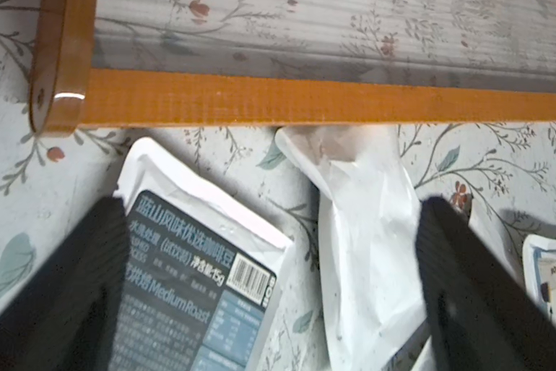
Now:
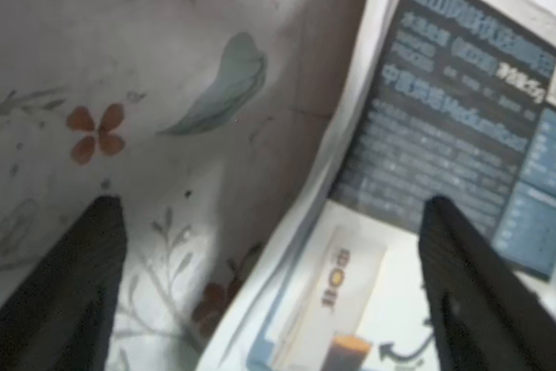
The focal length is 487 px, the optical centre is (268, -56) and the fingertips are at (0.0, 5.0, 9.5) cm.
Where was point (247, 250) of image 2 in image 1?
out of view
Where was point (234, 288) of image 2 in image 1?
out of view
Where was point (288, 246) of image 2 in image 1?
out of view
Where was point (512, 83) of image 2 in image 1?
[201, 271]
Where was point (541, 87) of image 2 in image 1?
[222, 274]
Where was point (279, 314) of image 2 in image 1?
out of view
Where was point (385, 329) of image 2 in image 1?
out of view
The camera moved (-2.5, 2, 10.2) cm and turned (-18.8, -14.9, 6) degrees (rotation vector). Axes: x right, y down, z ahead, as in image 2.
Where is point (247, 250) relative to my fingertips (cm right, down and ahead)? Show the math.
Match in image 1: out of view, so can't triangulate
Depth ~ 11.6 cm
Right of the camera ~ -0.5 cm
Down from the camera ~ 6.8 cm
Offset = (right, down, depth) - fingertips = (-0.5, 6.8, 11.6) - (0.0, 5.0, 9.5) = (-0.5, 1.8, 2.1) cm
Between the fingers? no
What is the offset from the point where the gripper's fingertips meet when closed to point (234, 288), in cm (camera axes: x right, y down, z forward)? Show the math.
Match in image 1: out of view, so can't triangulate
Depth ~ 11.5 cm
Right of the camera ~ -0.8 cm
Down from the camera ~ 7.6 cm
Offset = (right, down, depth) - fingertips = (-0.8, 7.6, 11.5) - (0.0, 5.0, 9.5) = (-0.8, 2.6, 2.0) cm
Between the fingers? no
